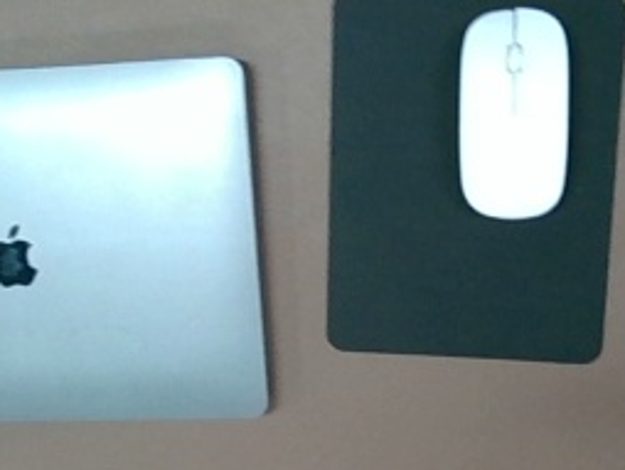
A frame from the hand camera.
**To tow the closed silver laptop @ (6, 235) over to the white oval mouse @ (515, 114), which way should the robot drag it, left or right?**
right

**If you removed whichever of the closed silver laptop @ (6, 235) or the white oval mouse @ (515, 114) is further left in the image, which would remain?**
the white oval mouse

